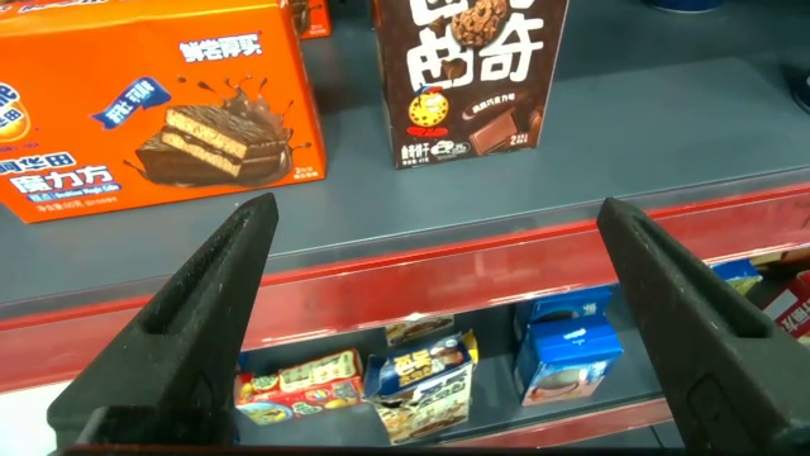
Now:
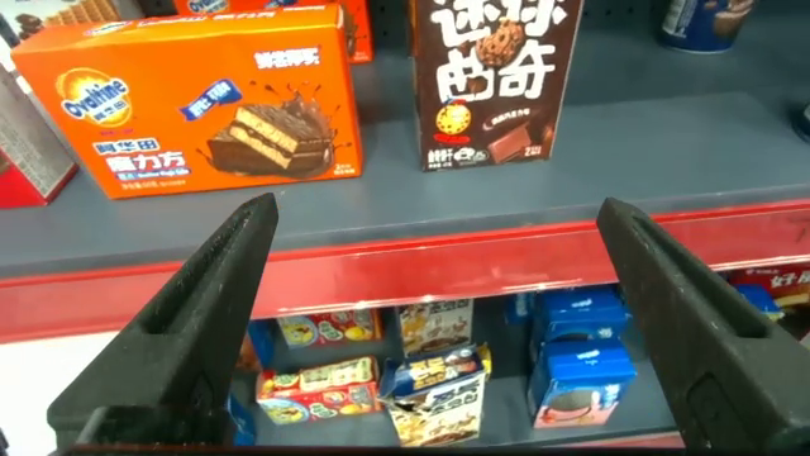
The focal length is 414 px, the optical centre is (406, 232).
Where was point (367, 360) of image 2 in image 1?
[349, 354]
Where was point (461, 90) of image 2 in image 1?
[436, 76]
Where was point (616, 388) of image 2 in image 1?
[603, 364]
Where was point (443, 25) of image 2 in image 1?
[412, 1]
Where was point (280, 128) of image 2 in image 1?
[223, 131]
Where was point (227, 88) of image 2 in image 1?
[149, 87]
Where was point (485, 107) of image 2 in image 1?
[464, 93]
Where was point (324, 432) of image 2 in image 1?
[309, 428]
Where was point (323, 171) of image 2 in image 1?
[281, 176]
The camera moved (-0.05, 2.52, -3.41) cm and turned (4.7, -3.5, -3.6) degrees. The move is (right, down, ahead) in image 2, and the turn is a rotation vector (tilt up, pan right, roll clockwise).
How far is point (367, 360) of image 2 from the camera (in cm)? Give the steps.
In image 1: (349, 354)
Lens distortion: small
With the camera's turn undone = (349, 354) rotated by (-4.7, 3.5, 3.6) degrees = (365, 388)
Shift in y = 388 − 360 = 28 px
Pixels from centre = 388 − 232 = 156 px
Depth = (focal length × move down − pixels from centre × move ahead) / shift = (414 × 2.52 − 156 × (-3.41)) / 28 = (1043.28 − (-531.96)) / 28 = 1575.24 / 28 = 56.3 cm
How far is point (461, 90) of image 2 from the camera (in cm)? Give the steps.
In image 1: (436, 76)
Lens distortion: small
With the camera's turn undone = (436, 76) rotated by (-4.7, 3.5, 3.6) degrees = (469, 116)
Shift in y = 116 − 90 = 26 px
Pixels from centre = 116 − 232 = -116 px
Depth = (focal length × move down − pixels from centre × move ahead) / shift = (414 × 2.52 − (-116) × (-3.41)) / 26 = (1043.28 − 395.56) / 26 = 647.72 / 26 = 24.9 cm
